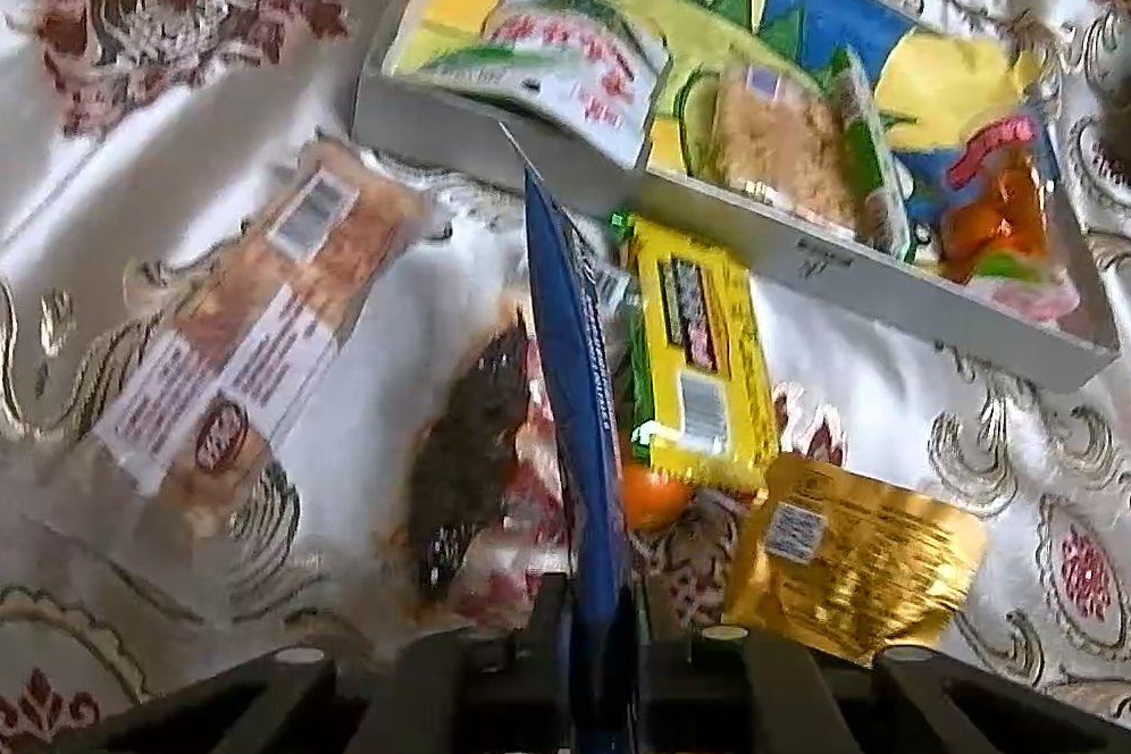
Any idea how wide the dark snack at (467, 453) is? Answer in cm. Approximately 2.7 cm.
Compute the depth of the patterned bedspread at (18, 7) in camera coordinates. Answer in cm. I'd say 20.4 cm.
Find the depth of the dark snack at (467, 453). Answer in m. The camera is 0.229 m from the dark snack at (467, 453).
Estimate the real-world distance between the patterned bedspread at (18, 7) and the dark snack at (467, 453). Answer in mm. About 211 mm apart.
